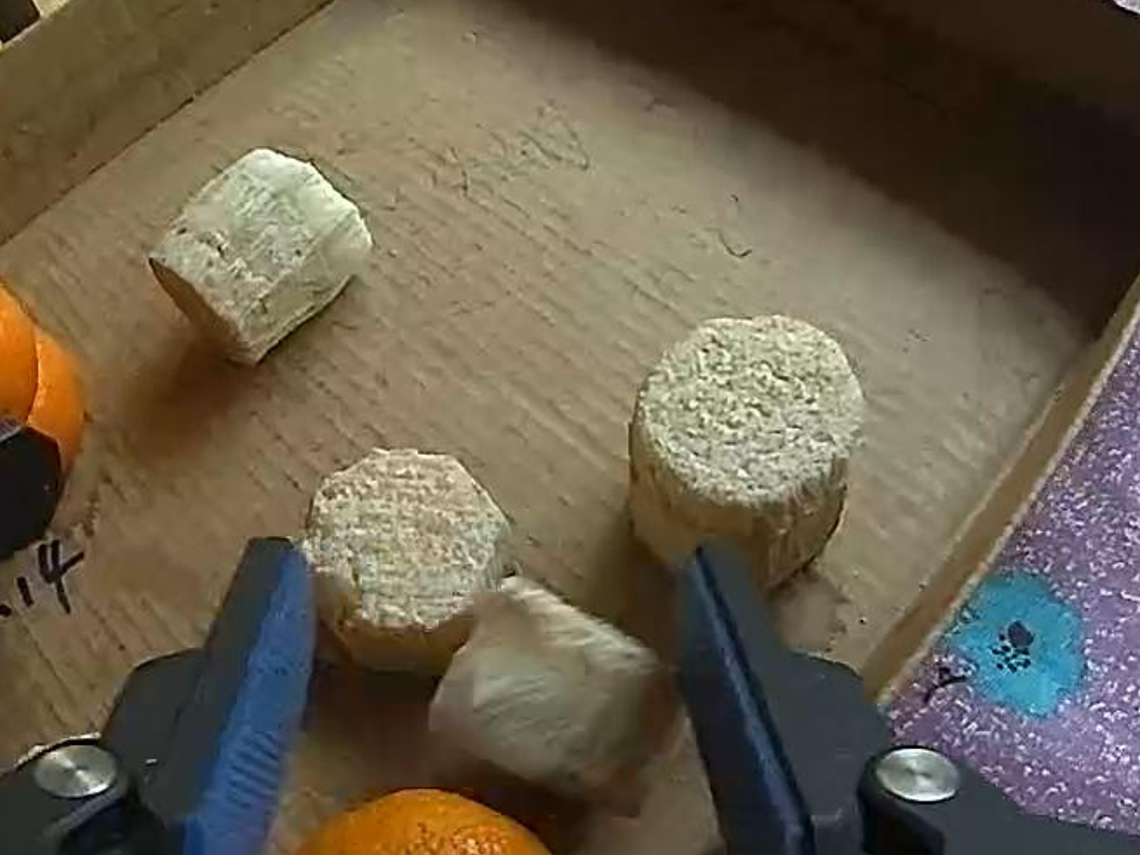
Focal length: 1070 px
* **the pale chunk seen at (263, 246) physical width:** 3 centimetres
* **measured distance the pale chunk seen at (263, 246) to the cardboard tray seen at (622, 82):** 9 centimetres
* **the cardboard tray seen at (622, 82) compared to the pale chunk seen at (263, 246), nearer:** the pale chunk
